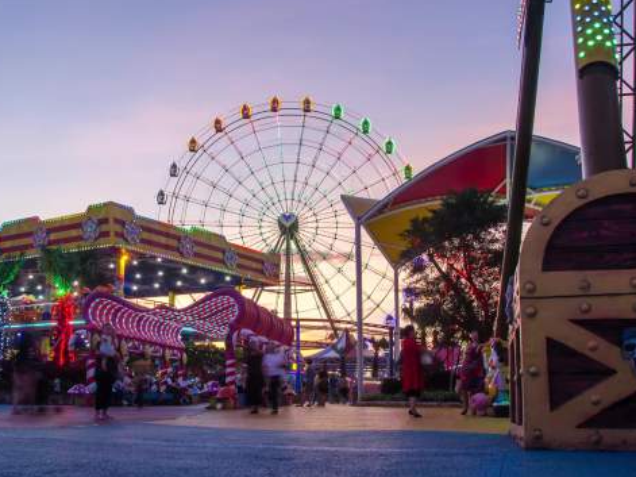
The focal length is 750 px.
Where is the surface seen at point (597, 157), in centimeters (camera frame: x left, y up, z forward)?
(-242, 71, 670)

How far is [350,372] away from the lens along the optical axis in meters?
42.8

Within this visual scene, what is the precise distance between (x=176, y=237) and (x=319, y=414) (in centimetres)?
2762

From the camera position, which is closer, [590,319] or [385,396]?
[590,319]

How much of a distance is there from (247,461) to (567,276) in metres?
1.56

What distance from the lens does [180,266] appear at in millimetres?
42569

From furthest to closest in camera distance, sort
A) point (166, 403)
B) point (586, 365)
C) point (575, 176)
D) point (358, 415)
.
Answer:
point (575, 176) → point (166, 403) → point (358, 415) → point (586, 365)

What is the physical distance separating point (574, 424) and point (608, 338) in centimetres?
39

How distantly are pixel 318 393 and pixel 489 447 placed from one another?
56.6ft

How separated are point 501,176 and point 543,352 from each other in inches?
1056

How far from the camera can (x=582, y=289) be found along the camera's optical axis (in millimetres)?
3270

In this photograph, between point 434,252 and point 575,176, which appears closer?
point 434,252

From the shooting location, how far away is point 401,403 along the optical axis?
66.5 feet

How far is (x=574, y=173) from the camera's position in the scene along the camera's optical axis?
26.4 meters

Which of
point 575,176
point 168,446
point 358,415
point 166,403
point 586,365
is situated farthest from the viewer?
point 575,176

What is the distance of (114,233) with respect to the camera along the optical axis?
35694 millimetres

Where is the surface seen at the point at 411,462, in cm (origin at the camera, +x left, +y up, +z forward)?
(-37, -89, 302)

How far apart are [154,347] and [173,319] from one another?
3.59 meters

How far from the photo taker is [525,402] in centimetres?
327

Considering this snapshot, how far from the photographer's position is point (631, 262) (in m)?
3.31

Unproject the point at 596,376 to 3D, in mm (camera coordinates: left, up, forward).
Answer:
(-1163, -577, 3239)

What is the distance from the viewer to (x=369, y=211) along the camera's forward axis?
27369 mm
